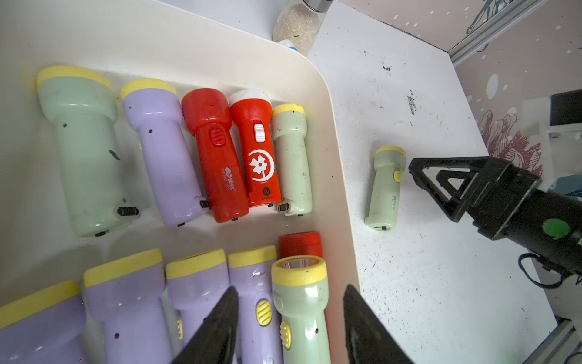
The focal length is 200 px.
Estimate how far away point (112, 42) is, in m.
0.185
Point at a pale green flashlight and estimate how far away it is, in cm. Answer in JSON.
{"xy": [391, 154], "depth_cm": 30.8}
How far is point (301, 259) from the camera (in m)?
0.173
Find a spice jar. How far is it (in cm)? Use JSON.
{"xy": [300, 20], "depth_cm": 27.7}
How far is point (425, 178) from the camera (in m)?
0.240
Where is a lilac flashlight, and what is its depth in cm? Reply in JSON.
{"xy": [126, 283], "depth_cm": 13.3}
